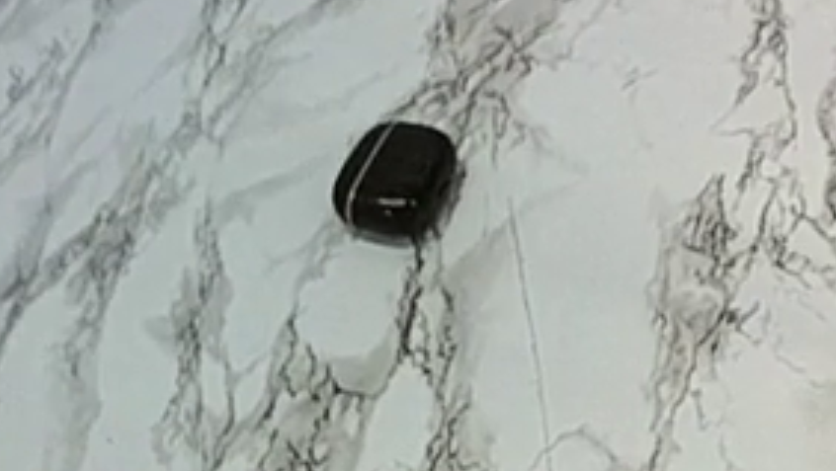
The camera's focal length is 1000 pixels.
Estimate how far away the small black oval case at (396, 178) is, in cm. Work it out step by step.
Real span ≈ 5.0 cm
Edges: (377, 235), (414, 125)
Span in the image = √((414 − 377)² + (235 − 125)²) = 116 px
Depth = focal length × real span / span in the image = 1000 × 5.0 / 116 = 43.1 cm
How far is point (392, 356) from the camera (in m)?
0.38
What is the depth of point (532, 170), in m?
0.41
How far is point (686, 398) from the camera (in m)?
0.33
